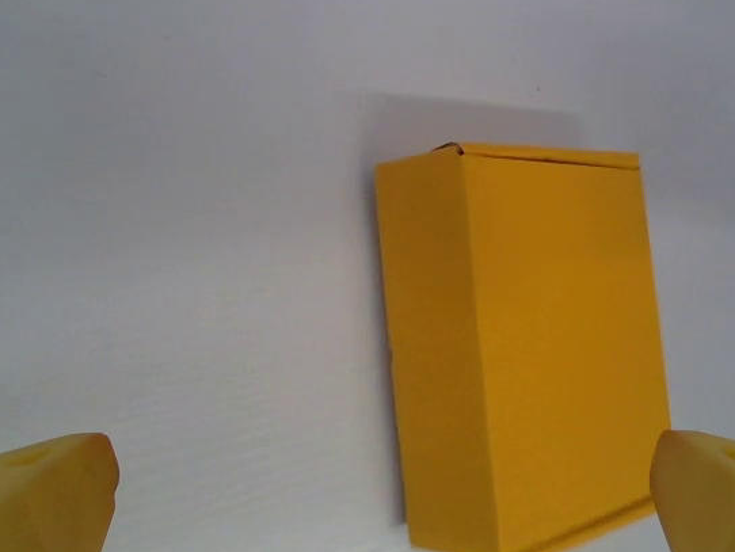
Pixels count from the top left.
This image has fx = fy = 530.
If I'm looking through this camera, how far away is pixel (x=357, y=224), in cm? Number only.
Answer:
21.4
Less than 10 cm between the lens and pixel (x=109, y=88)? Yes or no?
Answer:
No
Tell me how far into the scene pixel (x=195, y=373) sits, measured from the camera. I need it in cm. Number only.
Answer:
18.0
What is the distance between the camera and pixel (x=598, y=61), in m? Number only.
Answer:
0.294
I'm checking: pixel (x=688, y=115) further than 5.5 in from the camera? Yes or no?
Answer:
Yes
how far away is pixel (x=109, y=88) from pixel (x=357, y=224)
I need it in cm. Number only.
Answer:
10.0
